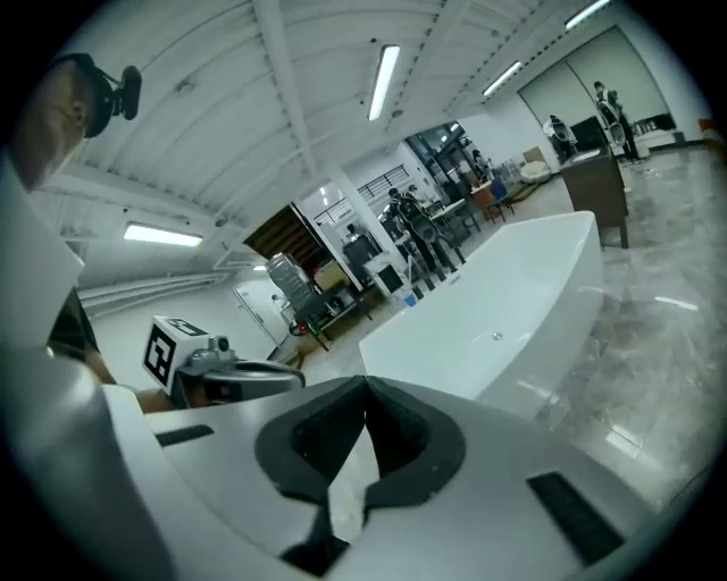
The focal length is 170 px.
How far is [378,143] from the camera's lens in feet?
9.312

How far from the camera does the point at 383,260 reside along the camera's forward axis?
2723 millimetres

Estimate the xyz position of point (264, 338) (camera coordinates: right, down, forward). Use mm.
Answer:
(-2669, 1195, 3985)

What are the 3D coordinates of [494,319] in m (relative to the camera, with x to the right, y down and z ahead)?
(0.847, 0.179, 0.989)

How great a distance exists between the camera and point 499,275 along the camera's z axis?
99.6cm

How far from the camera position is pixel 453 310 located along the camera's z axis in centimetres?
100.6

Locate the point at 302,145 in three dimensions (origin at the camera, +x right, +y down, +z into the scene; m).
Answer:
(-0.870, -1.977, 1.819)

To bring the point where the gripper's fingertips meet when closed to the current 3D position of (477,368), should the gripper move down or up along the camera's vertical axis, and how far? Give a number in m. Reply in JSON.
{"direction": "down", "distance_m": 0.385}

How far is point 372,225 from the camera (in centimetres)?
302.5

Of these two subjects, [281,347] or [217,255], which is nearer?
[217,255]

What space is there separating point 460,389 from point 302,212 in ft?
13.272

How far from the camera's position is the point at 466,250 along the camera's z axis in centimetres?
280.1

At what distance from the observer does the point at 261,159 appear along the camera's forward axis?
175.9cm

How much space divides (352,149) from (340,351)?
363.6 centimetres

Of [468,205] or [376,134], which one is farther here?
[468,205]

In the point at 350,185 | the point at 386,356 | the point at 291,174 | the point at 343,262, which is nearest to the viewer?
the point at 386,356

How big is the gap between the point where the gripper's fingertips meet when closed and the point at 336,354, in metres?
2.795

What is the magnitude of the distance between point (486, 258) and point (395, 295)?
1.884 m

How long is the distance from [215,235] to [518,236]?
4.062 meters

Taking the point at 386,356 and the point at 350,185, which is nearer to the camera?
the point at 386,356

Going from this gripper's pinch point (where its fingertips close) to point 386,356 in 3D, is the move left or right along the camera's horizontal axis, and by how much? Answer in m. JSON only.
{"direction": "right", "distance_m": 0.114}

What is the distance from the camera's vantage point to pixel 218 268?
3.103 meters

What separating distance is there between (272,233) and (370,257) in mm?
2352

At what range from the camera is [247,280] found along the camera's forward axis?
427.7 cm

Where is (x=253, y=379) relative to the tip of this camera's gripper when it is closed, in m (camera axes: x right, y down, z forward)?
(-0.109, 0.036, 0.040)

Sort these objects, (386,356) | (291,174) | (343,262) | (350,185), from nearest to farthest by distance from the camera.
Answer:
(386,356), (291,174), (350,185), (343,262)

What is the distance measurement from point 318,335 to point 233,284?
292.2 cm
